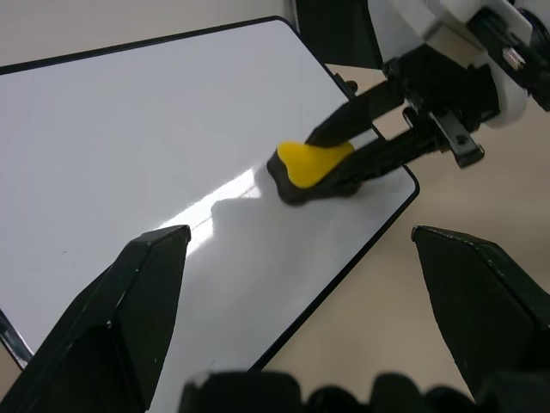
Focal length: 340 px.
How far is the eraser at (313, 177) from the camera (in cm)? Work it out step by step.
Actual size ≈ 3.6 cm
Opposite edges: (307, 144), (317, 198)
Apparent size = sqrt((317 - 307)^2 + (198 - 144)^2) = 55 px
Depth = focal length * actual size / apparent size = 340 * 3.6 / 55 = 22.3 cm
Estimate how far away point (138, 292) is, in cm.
6.7
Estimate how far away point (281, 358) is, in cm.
17.6
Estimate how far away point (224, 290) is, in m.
0.174
